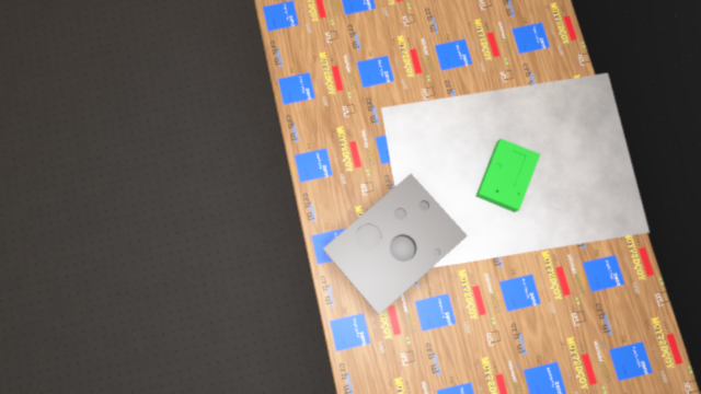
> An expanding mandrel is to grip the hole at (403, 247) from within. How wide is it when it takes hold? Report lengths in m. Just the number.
0.044
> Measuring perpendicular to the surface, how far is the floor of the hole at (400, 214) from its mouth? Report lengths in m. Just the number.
0.008
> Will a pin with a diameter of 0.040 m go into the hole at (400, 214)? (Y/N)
N
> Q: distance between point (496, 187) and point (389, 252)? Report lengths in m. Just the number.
0.225
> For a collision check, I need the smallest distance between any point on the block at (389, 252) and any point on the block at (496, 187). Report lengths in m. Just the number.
0.073
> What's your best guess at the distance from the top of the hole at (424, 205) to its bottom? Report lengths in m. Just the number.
0.010
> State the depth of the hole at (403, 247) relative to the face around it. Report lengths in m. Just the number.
0.031
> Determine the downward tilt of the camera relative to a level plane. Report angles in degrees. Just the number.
80
